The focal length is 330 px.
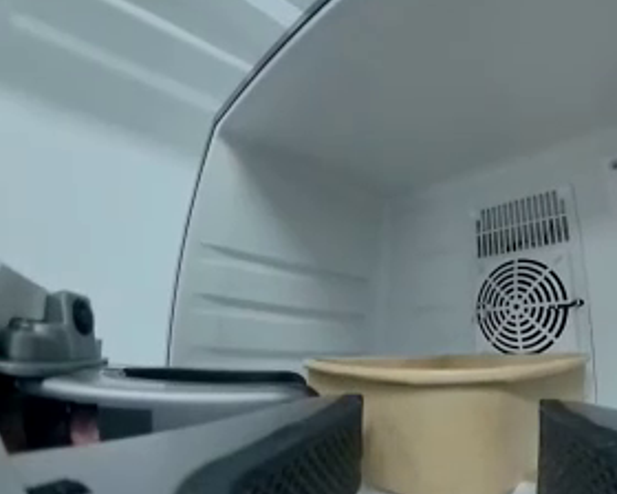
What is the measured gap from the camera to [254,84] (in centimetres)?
25.3

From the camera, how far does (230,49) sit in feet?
2.690

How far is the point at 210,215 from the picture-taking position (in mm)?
301

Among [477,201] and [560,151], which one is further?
[477,201]

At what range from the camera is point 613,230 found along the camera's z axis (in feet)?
0.561

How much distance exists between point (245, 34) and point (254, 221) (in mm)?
737

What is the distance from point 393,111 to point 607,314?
0.225m

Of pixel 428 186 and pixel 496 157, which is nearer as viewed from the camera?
pixel 496 157

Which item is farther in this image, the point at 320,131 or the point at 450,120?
the point at 320,131

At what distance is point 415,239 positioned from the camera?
0.348 m

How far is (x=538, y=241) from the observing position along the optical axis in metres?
0.224

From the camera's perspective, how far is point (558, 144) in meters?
0.218

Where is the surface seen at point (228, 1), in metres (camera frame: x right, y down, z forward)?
(-0.260, -0.631, 0.816)

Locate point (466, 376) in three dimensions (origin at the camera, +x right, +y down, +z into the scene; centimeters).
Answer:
(4.2, 3.8, 8.4)

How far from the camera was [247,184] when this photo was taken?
322 mm

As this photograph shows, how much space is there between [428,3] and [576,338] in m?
0.247

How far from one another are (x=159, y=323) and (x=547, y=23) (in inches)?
30.74

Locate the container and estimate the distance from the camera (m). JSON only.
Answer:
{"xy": [450, 426], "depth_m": 0.082}
